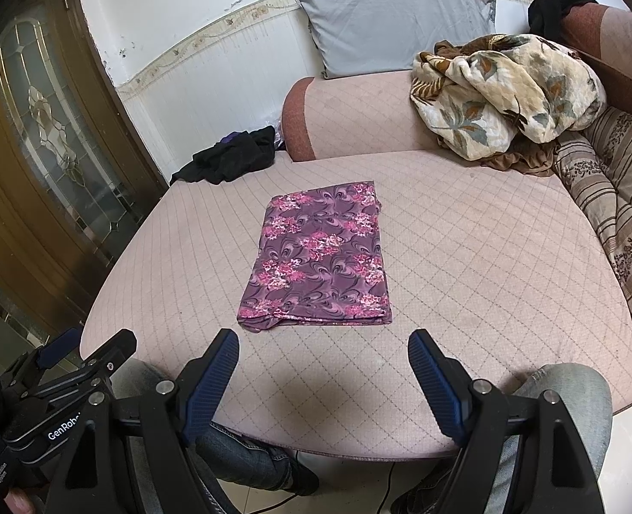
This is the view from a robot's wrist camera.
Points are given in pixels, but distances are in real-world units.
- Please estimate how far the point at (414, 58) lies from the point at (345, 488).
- about 118.2 centimetres
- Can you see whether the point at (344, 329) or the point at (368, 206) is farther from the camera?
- the point at (368, 206)
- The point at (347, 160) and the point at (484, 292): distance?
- about 53.5 centimetres
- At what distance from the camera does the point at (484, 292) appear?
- about 33.6 centimetres
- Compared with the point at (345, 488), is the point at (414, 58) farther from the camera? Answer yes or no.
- yes
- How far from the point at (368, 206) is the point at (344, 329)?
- about 23.9 centimetres
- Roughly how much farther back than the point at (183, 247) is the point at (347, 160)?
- about 10.2 centimetres
